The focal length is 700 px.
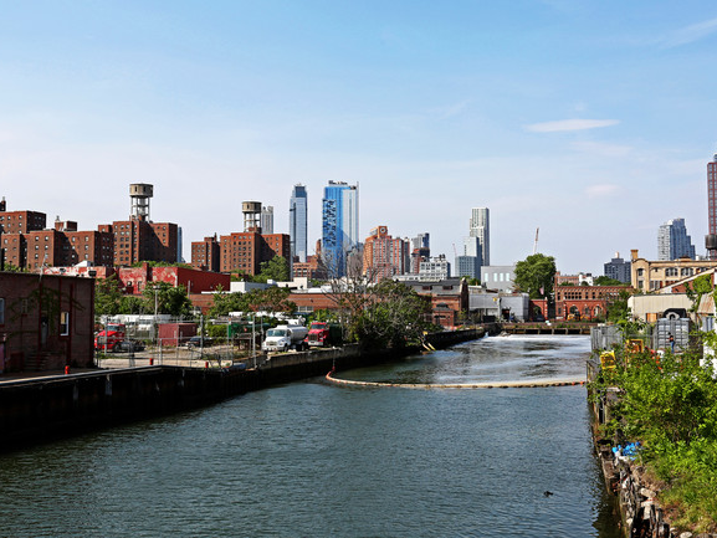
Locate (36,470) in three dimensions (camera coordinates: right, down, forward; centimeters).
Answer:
(-1402, 877, 3006)

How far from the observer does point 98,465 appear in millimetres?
31210

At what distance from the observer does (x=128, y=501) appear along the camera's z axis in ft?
84.8

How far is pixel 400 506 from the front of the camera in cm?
2573

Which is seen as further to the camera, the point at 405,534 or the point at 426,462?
the point at 426,462

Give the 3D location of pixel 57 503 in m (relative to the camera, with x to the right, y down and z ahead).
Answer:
(-11.10, 8.67, 25.49)

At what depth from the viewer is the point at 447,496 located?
2689 centimetres

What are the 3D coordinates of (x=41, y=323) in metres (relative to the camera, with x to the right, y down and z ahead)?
(-21.68, 3.74, 47.23)

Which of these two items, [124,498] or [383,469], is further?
[383,469]

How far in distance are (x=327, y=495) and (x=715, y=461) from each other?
14.7m

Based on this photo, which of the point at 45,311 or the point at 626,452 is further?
the point at 45,311

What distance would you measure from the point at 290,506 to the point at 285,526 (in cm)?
211

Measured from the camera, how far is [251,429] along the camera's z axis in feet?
133

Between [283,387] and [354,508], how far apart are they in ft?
119

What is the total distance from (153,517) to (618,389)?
23.0 m

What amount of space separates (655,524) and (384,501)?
1113 cm

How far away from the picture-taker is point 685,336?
1864 inches

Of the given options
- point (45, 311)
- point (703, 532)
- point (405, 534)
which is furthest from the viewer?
point (45, 311)

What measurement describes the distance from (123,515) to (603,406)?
23.1 m

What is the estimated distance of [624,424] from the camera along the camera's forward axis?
27.4m

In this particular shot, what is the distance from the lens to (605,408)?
32828 mm

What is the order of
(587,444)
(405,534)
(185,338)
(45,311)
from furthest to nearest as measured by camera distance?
1. (185,338)
2. (45,311)
3. (587,444)
4. (405,534)

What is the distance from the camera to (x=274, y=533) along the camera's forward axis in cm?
2278
